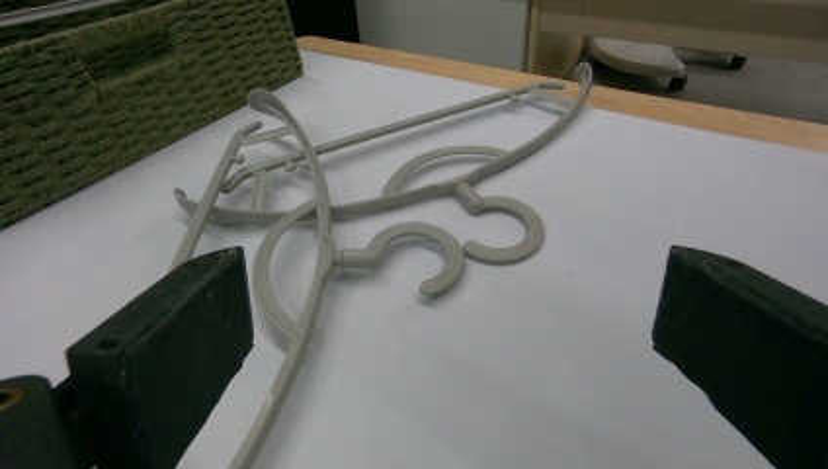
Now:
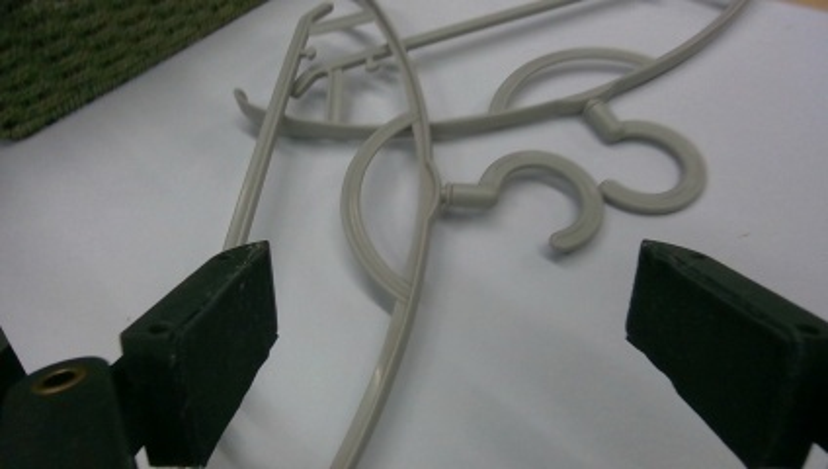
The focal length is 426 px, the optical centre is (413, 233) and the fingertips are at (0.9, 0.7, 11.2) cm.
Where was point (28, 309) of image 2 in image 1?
out of view
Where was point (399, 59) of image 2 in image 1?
[310, 160]
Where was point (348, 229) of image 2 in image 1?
[257, 290]
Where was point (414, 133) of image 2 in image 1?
[318, 213]
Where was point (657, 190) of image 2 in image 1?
[506, 245]
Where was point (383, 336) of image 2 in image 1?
[277, 370]
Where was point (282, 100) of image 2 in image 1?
[212, 195]
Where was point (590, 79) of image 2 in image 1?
[461, 168]
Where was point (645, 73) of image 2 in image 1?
[502, 162]
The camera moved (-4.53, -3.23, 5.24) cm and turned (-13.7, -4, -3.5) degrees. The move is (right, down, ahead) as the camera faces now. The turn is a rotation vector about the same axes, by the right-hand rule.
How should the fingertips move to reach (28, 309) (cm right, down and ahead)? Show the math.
Match in image 1: out of view, so can't triangulate
Depth by eye ≈ 22.4 cm
Right of the camera ≈ -20.5 cm
Down from the camera ≈ 4.0 cm
From the fingertips = (right, down, depth) - fingertips = (-20.5, 4.0, 22.4) - (0.9, 0.7, 11.2) = (-21.4, 3.3, 11.2) cm
Between the fingers? no
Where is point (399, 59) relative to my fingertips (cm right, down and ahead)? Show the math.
Match in image 1: (310, 160)
Lens distortion: small
Corrected for the turn = (310, 160) rotated by (13.7, 4, 3.5) degrees = (343, 45)
Parallax in x = 343 - 399 = -56 px
Pixels from centre = 343 - 413 = -70 px
Depth = (focal length · move right - pixels from centre · move ahead) / parallax = (426 · (-4.53) - (-70) · 5.24) / (-56) = (-1929.78 - (-366.8)) / (-56) = -1562.98 / (-56) = 27.9 cm
Right of the camera = (x - centre x) · depth / focal length = (399 - 413) · 27.9 / 426 = -0.9 cm
Down from the camera = (y - centre y) · depth / focal length = (59 - 233) · 27.9 / 426 = -11.4 cm
From the fingertips = (right, down, depth) - fingertips = (-0.9, -11.4, 27.9) - (0.9, 0.7, 11.2) = (-1.8, -12.1, 16.7) cm
Between the fingers? no
